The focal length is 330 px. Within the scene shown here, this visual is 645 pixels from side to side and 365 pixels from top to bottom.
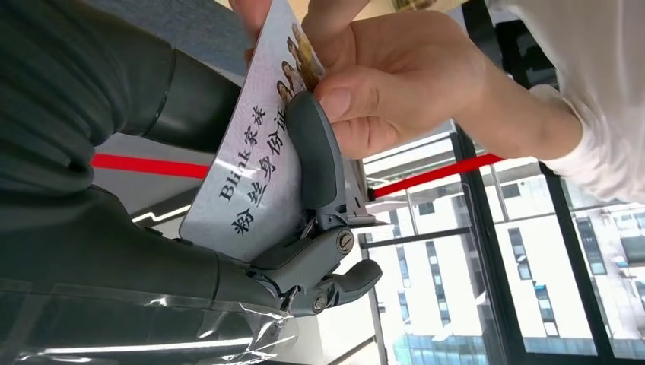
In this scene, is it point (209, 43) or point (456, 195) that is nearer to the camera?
point (209, 43)

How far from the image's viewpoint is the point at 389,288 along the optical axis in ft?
12.98

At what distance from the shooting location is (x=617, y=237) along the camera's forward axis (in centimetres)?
295.1

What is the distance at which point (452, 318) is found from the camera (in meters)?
3.54

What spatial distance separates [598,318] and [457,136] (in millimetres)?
2041

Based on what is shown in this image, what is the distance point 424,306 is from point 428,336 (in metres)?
0.33

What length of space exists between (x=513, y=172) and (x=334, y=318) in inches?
94.62

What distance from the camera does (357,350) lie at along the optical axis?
351.2cm

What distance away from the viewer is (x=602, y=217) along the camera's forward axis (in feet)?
9.94

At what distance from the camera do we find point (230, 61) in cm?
178.3

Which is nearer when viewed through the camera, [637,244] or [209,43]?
[209,43]

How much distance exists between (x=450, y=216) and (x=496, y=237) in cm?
53.4

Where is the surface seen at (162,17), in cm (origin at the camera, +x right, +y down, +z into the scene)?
(-69.6, -74.2, 141.8)

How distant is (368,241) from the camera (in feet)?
13.46

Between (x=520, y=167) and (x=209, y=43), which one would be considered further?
(x=520, y=167)

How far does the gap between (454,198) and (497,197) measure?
43.1 cm

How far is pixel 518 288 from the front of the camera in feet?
10.55

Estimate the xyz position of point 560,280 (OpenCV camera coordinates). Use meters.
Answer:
(2.258, 0.893, 3.069)

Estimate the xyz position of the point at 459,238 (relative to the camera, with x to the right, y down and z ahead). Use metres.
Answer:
(1.493, 0.558, 3.530)

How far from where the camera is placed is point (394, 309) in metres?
3.90

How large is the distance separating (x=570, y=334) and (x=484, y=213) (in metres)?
1.29
